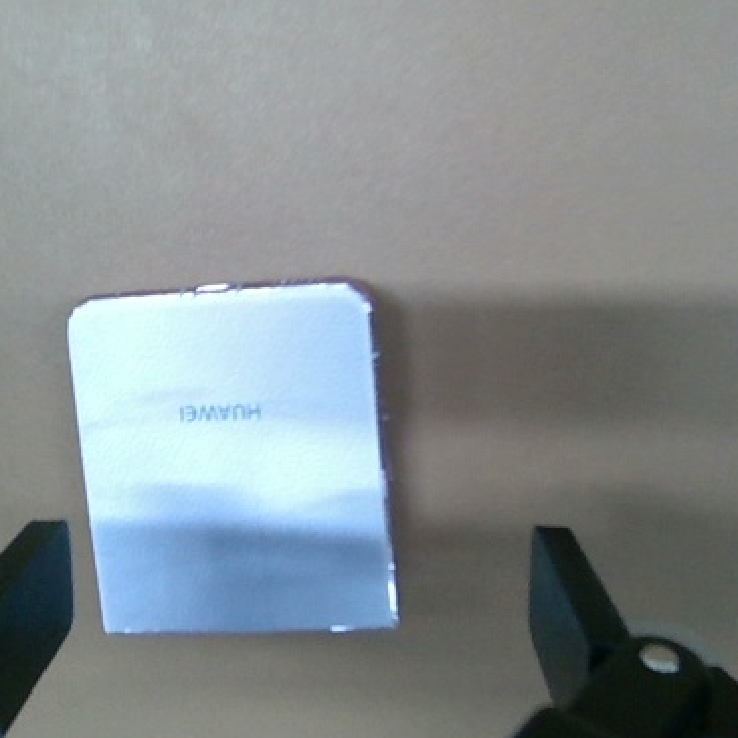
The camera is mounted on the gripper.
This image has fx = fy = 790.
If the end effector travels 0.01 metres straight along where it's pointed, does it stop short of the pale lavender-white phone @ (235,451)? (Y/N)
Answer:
Y.
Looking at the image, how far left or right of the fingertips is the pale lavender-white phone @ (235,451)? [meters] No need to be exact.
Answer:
From here, 0.02 metres to the left.
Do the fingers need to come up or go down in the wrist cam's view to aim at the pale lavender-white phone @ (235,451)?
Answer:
Up from the camera's view.
